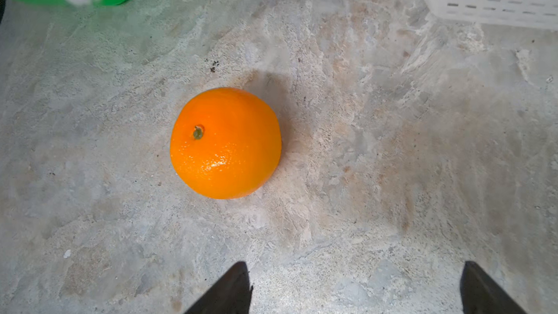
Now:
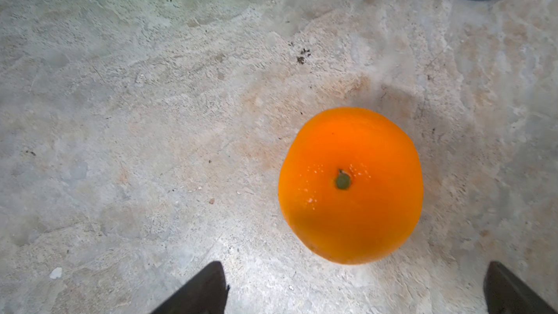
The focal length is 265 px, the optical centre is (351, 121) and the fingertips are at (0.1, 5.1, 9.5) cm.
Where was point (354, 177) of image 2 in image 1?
[205, 128]
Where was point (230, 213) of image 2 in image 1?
[171, 189]
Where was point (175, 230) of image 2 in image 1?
[137, 209]
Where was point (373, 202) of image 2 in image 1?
[220, 143]
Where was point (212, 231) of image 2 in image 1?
[160, 205]
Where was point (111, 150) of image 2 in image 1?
[98, 161]
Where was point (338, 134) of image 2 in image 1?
[200, 104]
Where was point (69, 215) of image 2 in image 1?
[74, 211]
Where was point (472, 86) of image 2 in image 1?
[330, 59]
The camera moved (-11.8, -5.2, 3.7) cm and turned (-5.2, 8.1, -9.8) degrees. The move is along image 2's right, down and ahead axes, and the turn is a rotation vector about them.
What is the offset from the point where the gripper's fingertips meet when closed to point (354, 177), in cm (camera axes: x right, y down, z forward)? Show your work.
Match in image 1: (205, 128)
Lens distortion: small
Without the rotation = (205, 128) rotated by (5.2, -8.1, 9.8) degrees = (154, 73)
Disparity in x = 154 - 354 = -200 px
Pixels from centre = 154 - 351 = -197 px
Depth = (focal length × move right - pixels from centre × move ahead) / disparity = (265 × (-11.8) - (-197) × 3.7) / (-200) = (-3127 - (-728.9)) / (-200) = -2398.1 / (-200) = 12.0 cm
Right of the camera = (x - centre x) × depth / focal length = (354 - 351) × 12.0 / 265 = 0.1 cm
Down from the camera = (y - centre y) × depth / focal length = (177 - 121) × 12.0 / 265 = 2.5 cm
Offset = (right, down, depth) - fingertips = (0.1, 2.5, 12.0) - (0.1, 5.1, 9.5) = (0.0, -2.6, 2.5) cm
Between the fingers? no
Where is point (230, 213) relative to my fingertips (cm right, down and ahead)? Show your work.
Match in image 1: (171, 189)
Lens distortion: small
Without the rotation = (171, 189) rotated by (5.2, -8.1, 9.8) degrees = (105, 132)
Disparity in x = 105 - 230 = -125 px
Pixels from centre = 105 - 351 = -246 px
Depth = (focal length × move right - pixels from centre × move ahead) / disparity = (265 × (-11.8) - (-246) × 3.7) / (-125) = (-3127 - (-910.2)) / (-125) = -2216.8 / (-125) = 17.7 cm
Right of the camera ≈ -8.1 cm
Down from the camera ≈ 5.7 cm
Offset = (right, down, depth) - fingertips = (-8.1, 5.7, 17.7) - (0.1, 5.1, 9.5) = (-8.2, 0.6, 8.2) cm
Between the fingers? no
